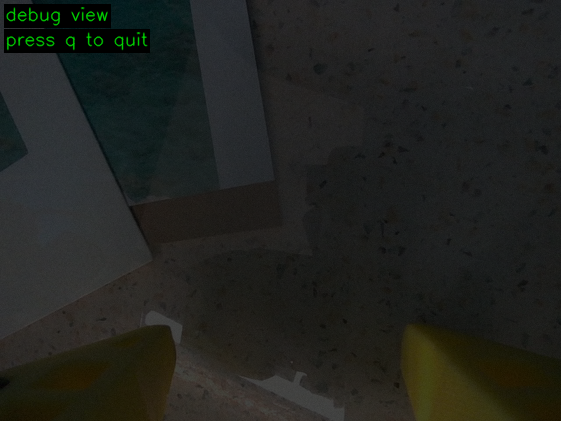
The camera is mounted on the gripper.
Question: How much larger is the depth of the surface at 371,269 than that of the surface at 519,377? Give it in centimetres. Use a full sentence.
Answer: The offset in depth of the surface at 371,269 relative to the surface at 519,377 is 2.4 centimetres.

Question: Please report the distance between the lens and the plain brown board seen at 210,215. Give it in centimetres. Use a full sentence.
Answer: The distance between the lens and the plain brown board seen at 210,215 is 10.1 centimetres.

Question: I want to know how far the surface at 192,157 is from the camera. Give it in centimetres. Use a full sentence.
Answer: Along the camera's viewing axis, the surface at 192,157 is 10.0 centimetres out.

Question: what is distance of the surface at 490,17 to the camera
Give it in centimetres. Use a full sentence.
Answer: Relative to the camera, the surface at 490,17 sits at a depth of 8.3 centimetres.

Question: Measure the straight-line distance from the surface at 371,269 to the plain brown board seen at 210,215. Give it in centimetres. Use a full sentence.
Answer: distance from the surface at 371,269 to the plain brown board seen at 210,215 is roughly 4.8 centimetres

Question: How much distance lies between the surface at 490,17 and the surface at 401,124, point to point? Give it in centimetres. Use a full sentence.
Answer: The distance from the surface at 490,17 to the surface at 401,124 is 3.2 centimetres.

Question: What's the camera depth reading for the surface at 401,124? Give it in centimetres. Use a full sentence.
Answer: Looking through the camera, the surface at 401,124 is about 8.9 centimetres away.

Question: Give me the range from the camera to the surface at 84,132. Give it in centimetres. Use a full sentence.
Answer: Along the camera's viewing axis, the surface at 84,132 is 10.7 centimetres out.

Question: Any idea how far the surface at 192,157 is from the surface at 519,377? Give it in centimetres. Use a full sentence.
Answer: The surface at 192,157 and the surface at 519,377 are 9.5 centimetres apart.

